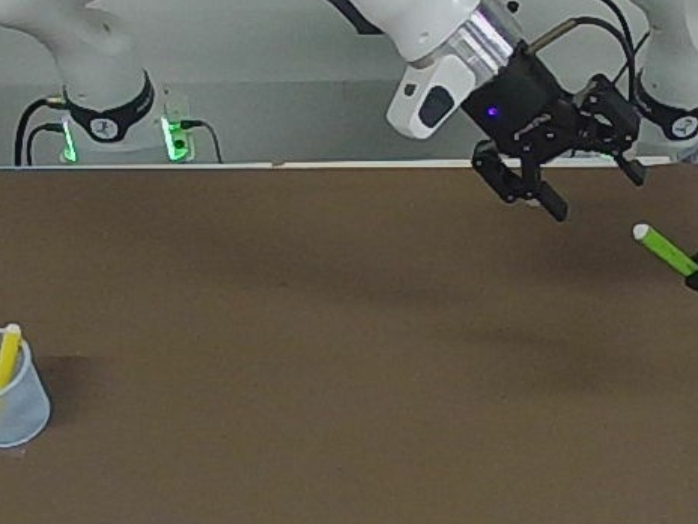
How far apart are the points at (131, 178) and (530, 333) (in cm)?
56.5
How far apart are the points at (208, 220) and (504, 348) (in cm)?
41.6
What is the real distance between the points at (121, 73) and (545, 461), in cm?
76.1
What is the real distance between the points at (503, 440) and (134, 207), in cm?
57.0
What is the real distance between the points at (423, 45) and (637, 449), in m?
0.505
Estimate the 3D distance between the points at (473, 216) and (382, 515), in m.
0.434
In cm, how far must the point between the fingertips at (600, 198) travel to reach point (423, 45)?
23.0
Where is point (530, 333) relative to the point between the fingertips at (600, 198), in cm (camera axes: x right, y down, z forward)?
-3.1, 12.1, 24.3
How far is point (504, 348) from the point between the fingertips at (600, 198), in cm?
27.6
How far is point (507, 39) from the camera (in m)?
0.728
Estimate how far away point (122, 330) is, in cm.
107.6
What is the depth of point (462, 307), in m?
1.107
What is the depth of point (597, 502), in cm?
96.2
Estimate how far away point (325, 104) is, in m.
1.956
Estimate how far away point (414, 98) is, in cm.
73.6
